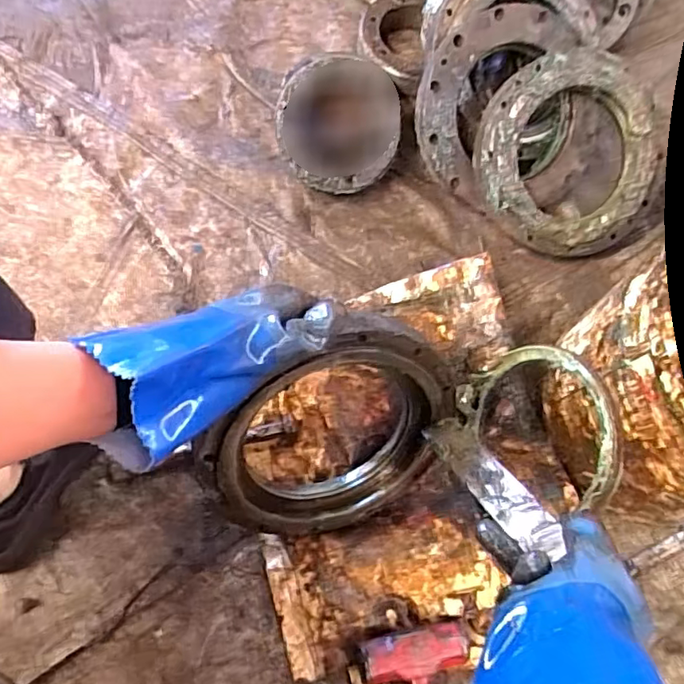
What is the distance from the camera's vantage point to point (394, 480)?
23.48 inches

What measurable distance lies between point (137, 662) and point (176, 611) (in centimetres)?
5.7

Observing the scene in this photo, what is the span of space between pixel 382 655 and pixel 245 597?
5.97 inches

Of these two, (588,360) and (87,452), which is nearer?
(588,360)

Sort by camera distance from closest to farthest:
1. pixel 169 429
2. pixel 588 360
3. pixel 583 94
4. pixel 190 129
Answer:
pixel 169 429, pixel 588 360, pixel 583 94, pixel 190 129

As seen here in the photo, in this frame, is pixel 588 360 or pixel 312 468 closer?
pixel 588 360

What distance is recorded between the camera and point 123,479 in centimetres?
63.3

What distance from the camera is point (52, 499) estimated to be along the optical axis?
0.607 meters

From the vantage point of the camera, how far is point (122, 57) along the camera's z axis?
844 millimetres

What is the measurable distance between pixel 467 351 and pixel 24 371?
1.539 feet

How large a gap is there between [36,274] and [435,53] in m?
0.550

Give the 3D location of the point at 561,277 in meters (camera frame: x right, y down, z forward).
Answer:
(0.279, -0.081, 0.735)

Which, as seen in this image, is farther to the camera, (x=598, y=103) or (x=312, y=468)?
(x=598, y=103)

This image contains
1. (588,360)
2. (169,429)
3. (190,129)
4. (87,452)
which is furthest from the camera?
(190,129)

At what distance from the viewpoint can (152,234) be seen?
74.2 cm

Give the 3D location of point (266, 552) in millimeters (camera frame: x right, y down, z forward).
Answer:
(-79, 221, 608)

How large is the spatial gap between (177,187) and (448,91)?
1.200 feet

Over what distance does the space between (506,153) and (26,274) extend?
1.957 ft

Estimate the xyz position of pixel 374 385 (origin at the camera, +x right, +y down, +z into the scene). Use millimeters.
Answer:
(36, 48, 643)

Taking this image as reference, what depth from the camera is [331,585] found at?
0.592 m

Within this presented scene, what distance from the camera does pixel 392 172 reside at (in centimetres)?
80.3

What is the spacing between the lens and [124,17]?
2.873ft

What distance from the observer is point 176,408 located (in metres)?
0.345
